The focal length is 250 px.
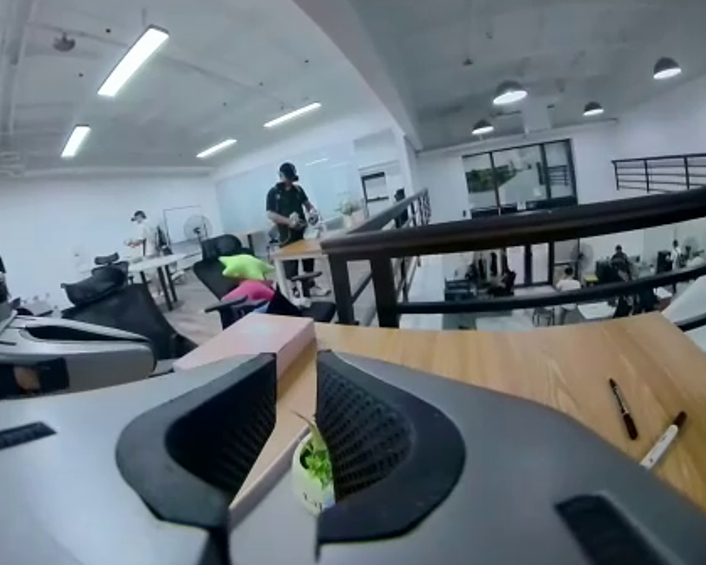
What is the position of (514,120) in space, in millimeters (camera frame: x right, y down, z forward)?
(4123, -3612, 5108)

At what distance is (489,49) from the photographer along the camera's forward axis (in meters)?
3.223

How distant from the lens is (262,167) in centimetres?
529.4

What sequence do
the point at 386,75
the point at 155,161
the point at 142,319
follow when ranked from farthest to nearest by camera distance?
1. the point at 155,161
2. the point at 386,75
3. the point at 142,319

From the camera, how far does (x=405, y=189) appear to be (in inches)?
184.69

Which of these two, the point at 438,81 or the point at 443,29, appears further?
the point at 438,81

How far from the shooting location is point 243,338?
0.660 m

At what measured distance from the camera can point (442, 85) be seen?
4397 mm

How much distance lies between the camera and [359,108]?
4.458 metres

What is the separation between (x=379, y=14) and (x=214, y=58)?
2.445 meters

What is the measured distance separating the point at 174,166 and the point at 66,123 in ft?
8.725

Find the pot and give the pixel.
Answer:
(314, 468)

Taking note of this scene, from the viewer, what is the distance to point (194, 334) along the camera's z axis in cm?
265.0

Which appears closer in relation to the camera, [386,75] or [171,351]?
[171,351]

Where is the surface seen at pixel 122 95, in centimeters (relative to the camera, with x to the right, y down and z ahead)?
(-361.9, -287.9, 230.3)

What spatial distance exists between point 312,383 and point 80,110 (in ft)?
17.851

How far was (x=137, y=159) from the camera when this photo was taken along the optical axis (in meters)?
3.890

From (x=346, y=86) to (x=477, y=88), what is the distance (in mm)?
3070
